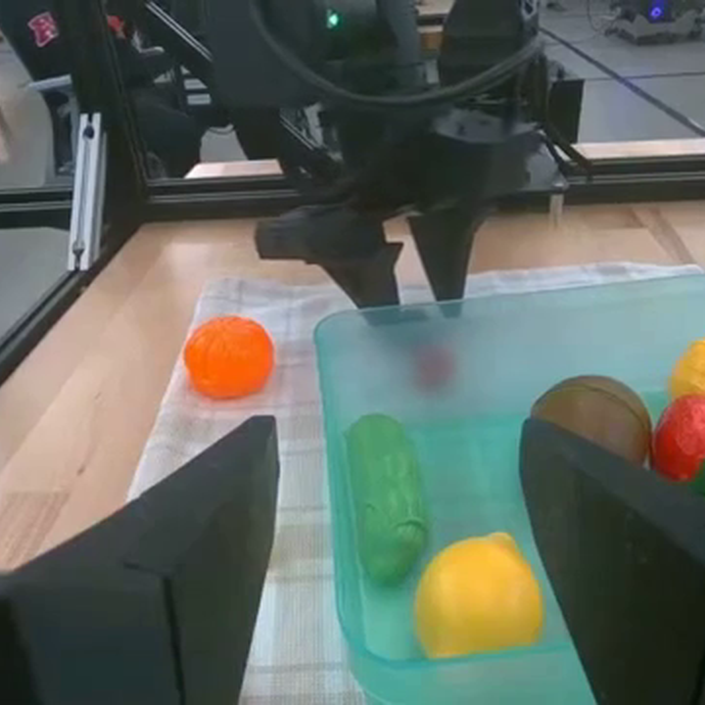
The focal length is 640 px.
In the frame, the lemon at pixel x=480, y=598 relative to the orange at pixel x=228, y=353 is on the right.
Carrying the orange at pixel x=228, y=353 to the green vegetable at pixel x=392, y=525 means a horizontal move to the right in the frame.
In image terms, the vertical direction the green vegetable at pixel x=392, y=525 must move to reach the orange at pixel x=228, y=353 is up.
Pushing the lemon at pixel x=480, y=598 to the orange at pixel x=228, y=353 moves it, in depth from the camera, farther
